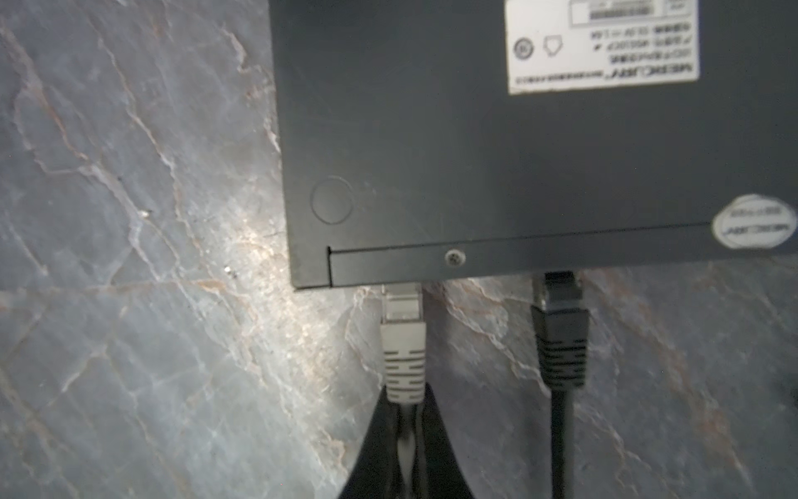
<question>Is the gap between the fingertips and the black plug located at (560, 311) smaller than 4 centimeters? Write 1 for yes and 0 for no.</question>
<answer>0</answer>
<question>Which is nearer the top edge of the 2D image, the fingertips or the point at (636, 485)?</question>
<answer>the fingertips</answer>
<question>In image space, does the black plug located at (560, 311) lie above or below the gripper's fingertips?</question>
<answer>above</answer>
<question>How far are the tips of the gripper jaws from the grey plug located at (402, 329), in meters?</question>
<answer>0.031 meters</answer>
